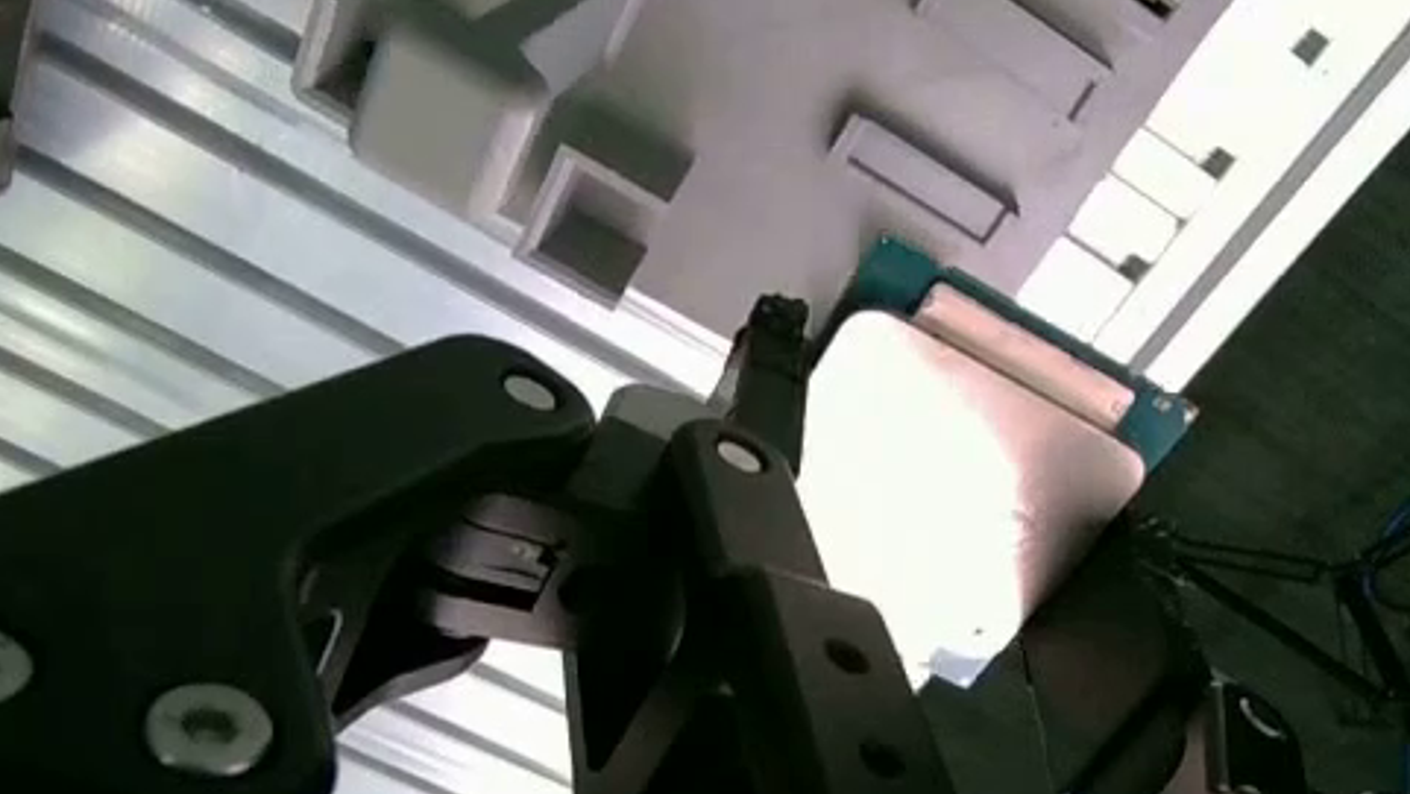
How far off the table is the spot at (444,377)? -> about 10.4 inches
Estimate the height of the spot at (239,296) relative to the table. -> about 0.0 inches
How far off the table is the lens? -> about 13.9 inches
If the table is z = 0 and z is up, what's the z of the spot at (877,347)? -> about 9.1 inches
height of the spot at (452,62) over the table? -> about 5.5 inches
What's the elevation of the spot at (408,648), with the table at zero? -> about 11.0 inches
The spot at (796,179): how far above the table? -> about 0.0 inches
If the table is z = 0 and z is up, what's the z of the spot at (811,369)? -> about 9.1 inches
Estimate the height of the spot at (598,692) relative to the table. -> about 10.8 inches
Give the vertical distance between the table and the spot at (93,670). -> about 12.2 inches
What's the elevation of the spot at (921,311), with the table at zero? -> about 9.0 inches
